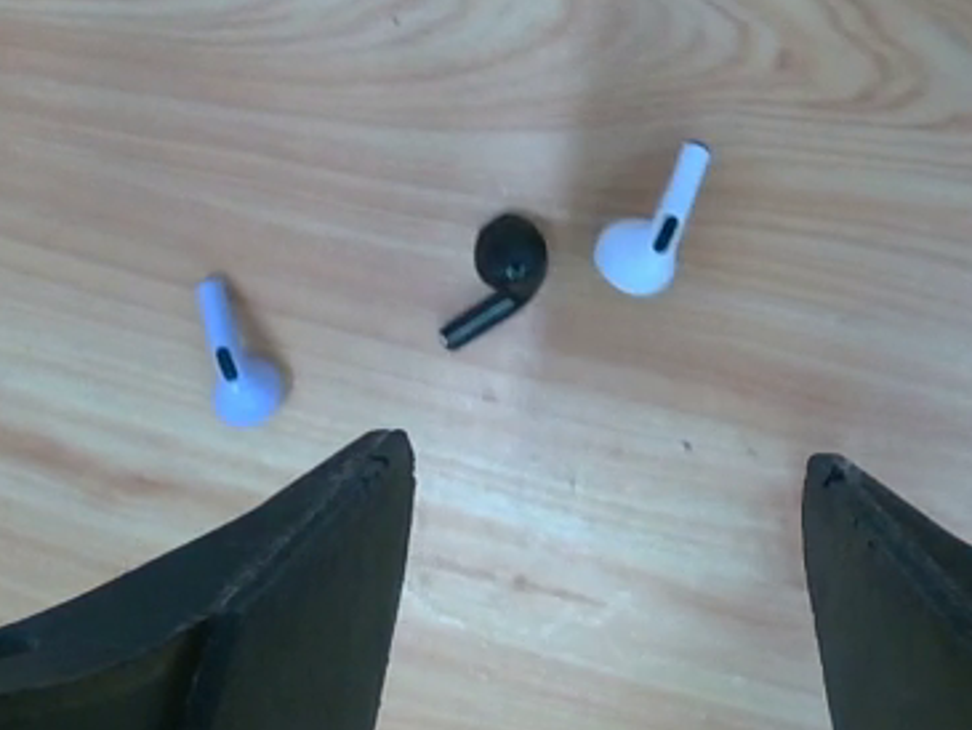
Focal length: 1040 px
Q: Relative to the hand, does the black earbud fall on the left or right? Reply in plain English.
A: left
Q: Looking at this photo, what's the depth of the black earbud? Reply in plain English.
A: 21.4 centimetres.
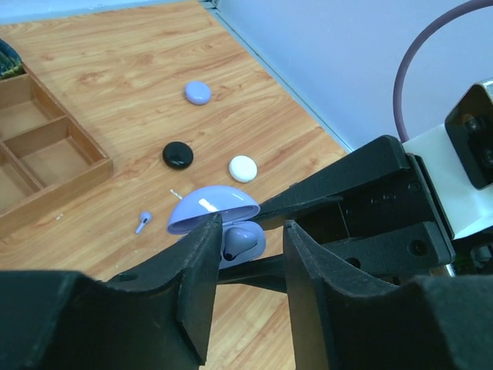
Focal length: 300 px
Q: Relative to the hand, does the white puck fall on the left or right? Reply in plain English.
A: left
Q: Looking at this photo, what's the depth of the lilac earbud at x=240, y=239? Reply in plain English.
A: 15.0 centimetres.
